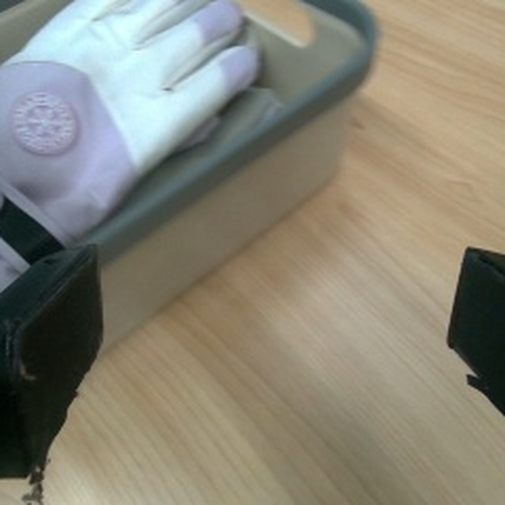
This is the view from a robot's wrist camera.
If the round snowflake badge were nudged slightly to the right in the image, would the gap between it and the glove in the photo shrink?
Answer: yes
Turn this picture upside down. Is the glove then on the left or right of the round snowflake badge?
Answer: left
